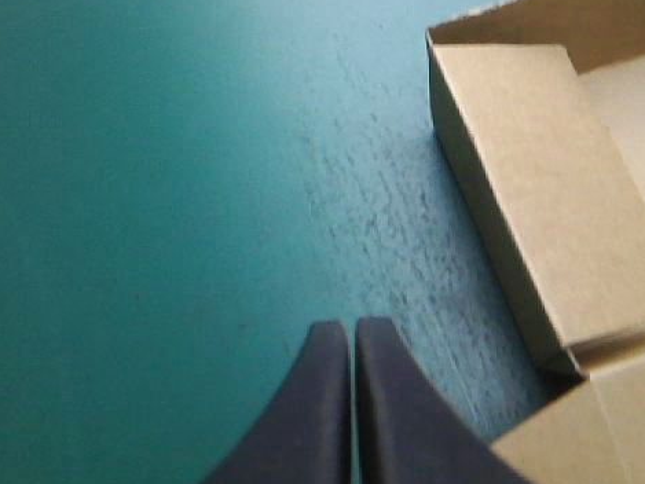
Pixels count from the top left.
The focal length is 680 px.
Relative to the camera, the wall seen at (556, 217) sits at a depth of 34.7 cm.
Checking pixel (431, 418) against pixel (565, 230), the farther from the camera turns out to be pixel (565, 230).
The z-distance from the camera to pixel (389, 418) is 8.5 cm.
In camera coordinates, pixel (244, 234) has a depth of 47.3 cm.
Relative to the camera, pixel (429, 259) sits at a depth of 44.5 cm.
